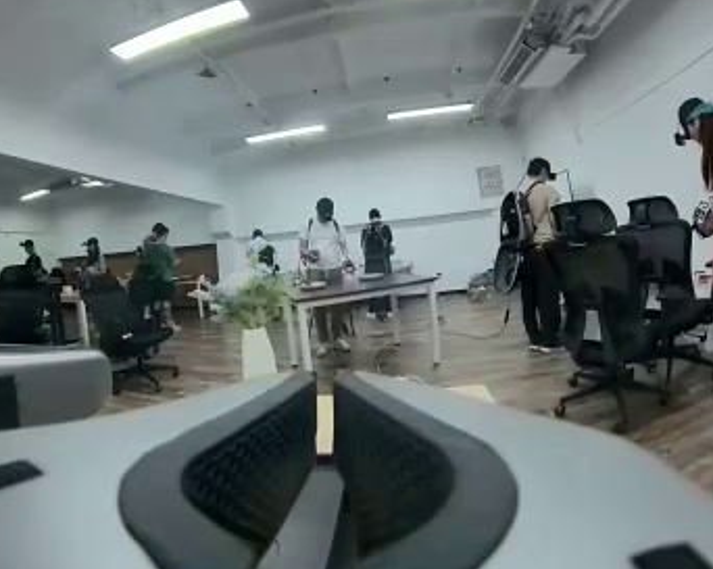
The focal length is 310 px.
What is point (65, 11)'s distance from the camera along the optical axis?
1420 mm

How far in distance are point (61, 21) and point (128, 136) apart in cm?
153.3

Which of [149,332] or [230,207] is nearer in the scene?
[149,332]

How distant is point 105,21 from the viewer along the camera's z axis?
173.1 centimetres

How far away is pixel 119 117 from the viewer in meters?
2.76

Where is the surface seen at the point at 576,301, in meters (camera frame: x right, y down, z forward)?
(1.077, 0.115, 1.430)

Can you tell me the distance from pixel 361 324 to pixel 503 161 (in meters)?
3.61

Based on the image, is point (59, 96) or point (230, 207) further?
point (230, 207)

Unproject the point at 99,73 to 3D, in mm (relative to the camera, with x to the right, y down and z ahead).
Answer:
(-2810, -2192, 2299)

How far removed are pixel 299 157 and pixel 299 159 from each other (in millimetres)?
37

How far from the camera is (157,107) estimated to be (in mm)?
3409

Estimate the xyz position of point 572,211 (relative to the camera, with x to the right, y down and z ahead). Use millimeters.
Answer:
(957, -285, 1243)

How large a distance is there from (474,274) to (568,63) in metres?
3.49

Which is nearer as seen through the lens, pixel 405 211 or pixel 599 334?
pixel 599 334

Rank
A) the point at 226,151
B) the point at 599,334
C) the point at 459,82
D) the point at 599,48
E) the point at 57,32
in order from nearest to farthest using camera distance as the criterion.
the point at 599,334
the point at 57,32
the point at 599,48
the point at 459,82
the point at 226,151

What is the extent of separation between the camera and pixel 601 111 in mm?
2651

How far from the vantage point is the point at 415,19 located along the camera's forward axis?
7.756 feet

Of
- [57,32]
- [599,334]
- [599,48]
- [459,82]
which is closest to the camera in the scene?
[599,334]

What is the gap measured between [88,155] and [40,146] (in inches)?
23.14

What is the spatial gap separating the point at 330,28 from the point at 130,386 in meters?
3.73

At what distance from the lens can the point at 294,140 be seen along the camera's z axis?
15.806ft

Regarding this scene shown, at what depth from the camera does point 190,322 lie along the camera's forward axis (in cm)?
488.0

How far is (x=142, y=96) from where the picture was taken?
121.51 inches
